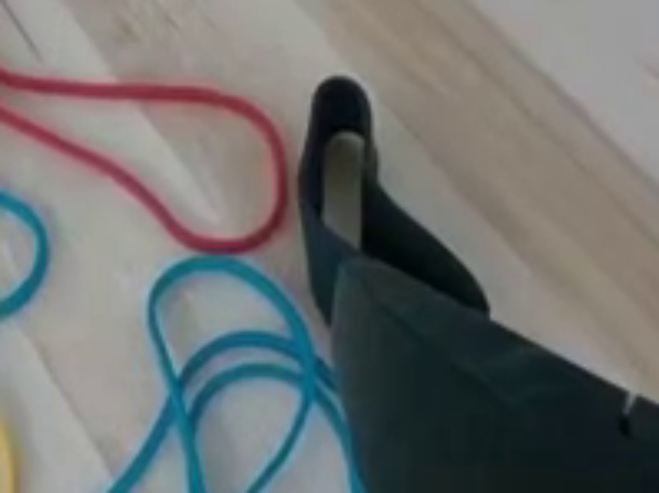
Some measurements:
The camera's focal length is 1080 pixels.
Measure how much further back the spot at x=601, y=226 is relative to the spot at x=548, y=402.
It's 151 millimeters farther away.

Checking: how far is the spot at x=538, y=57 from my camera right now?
245 millimeters from the camera.

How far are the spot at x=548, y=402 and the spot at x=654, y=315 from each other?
About 152 millimeters, straight-line.

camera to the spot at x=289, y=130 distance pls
230 millimeters, roughly.

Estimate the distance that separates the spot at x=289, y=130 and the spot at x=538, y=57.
Close to 57 millimeters.

